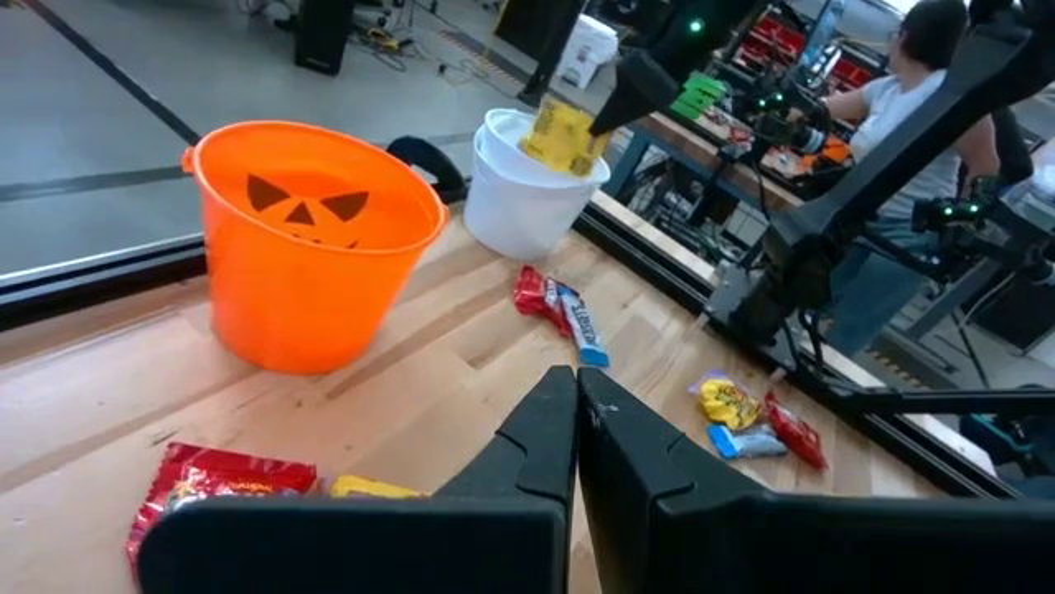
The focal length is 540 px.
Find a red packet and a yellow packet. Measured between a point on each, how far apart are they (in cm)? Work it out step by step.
Red packet: at (536, 299), depth ≈ 52.4 cm
Yellow packet: at (562, 146), depth ≈ 54.0 cm
Gap in the image plane ≈ 15.7 cm
Depth gap = 54.0 - 52.4 = 1.6 cm
Straight-line distance = √(gap in the image plane² + depth gap²) = √(15.7² + 1.6²) = 15.8 cm
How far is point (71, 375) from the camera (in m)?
0.289
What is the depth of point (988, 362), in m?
3.619
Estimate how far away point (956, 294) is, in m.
3.558
